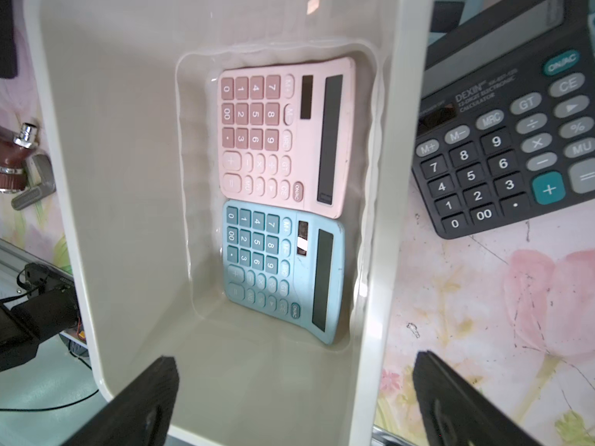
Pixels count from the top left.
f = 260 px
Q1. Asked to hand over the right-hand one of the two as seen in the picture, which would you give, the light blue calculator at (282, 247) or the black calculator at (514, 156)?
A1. The black calculator

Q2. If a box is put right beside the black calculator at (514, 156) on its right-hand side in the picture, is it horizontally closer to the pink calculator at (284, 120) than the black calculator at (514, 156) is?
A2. No

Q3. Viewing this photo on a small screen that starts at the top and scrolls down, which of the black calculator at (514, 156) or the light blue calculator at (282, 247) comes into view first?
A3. The black calculator

